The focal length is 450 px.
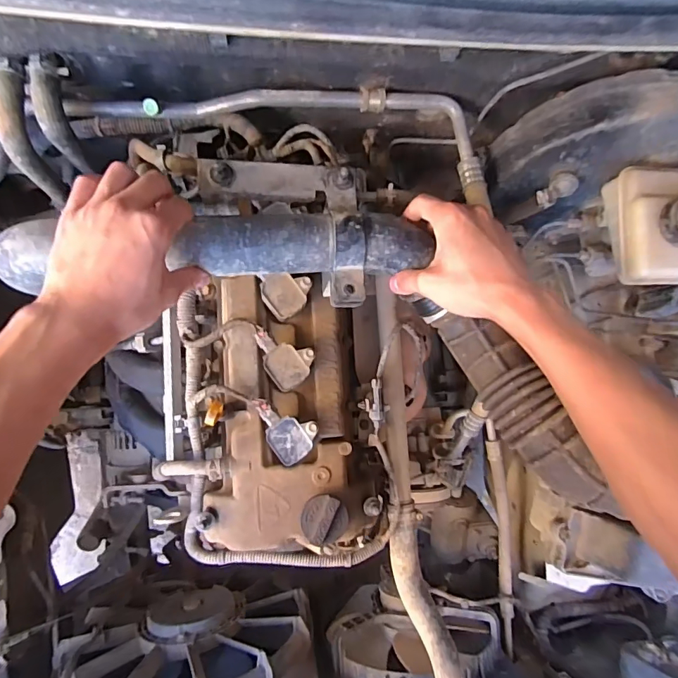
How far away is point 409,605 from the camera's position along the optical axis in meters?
0.537

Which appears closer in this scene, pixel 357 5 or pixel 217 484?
pixel 357 5

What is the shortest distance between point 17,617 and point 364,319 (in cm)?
60.4

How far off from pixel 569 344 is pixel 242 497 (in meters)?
0.366

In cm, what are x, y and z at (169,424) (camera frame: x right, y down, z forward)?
(-20.4, 10.4, 54.4)

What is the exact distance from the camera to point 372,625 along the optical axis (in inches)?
26.05

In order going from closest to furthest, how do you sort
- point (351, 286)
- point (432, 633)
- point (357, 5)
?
point (357, 5), point (351, 286), point (432, 633)

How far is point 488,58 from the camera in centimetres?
45.8

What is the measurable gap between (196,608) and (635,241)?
0.720 metres

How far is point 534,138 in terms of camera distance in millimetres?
498

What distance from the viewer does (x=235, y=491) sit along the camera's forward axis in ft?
1.637

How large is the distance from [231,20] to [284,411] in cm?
36.4

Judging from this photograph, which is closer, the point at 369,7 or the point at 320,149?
the point at 369,7

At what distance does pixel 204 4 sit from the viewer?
0.979 ft

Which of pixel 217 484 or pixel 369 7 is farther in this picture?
pixel 217 484

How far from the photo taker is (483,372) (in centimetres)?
50.6

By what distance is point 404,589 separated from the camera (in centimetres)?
55.1

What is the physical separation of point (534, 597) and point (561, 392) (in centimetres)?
61.1

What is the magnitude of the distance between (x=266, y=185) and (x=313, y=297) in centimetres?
13.4

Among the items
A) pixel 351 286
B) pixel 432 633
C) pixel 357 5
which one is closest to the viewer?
pixel 357 5

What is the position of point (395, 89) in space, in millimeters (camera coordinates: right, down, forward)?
(64, -281, 531)

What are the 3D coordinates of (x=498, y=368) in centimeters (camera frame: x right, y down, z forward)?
(17.5, 3.3, 49.1)

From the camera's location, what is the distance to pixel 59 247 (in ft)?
1.145
